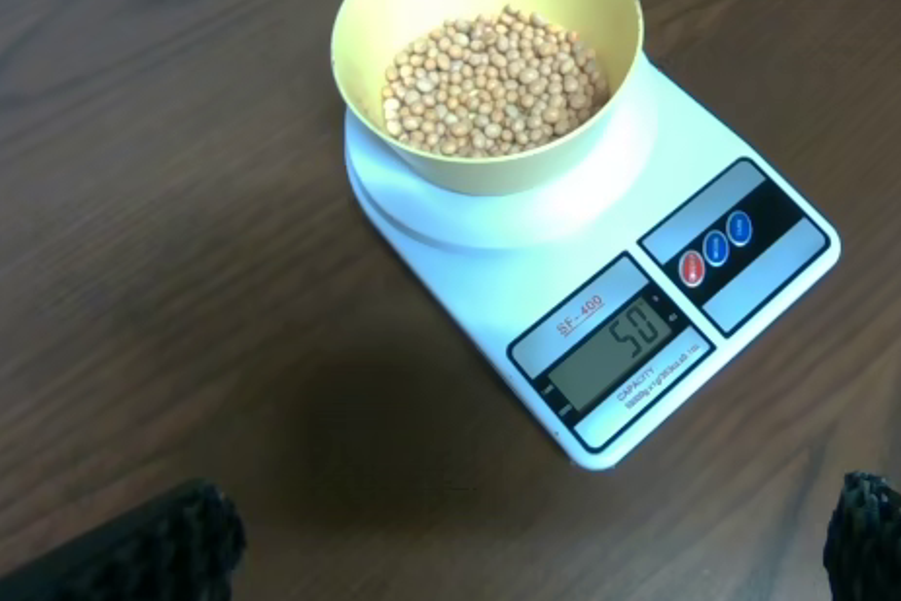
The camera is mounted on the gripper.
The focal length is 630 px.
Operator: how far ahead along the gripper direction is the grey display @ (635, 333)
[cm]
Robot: About 15.5 centimetres.
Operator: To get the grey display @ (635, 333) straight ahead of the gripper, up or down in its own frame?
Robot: Down.
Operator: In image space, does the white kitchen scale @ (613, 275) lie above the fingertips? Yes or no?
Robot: Yes.
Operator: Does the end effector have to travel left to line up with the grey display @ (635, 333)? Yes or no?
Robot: No.
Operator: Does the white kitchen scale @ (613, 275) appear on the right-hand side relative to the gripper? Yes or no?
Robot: Yes.
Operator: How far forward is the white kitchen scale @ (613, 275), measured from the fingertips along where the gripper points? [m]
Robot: About 0.172 metres.
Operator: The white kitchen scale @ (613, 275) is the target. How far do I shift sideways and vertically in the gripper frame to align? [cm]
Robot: Right 3.2 centimetres, down 3.6 centimetres.
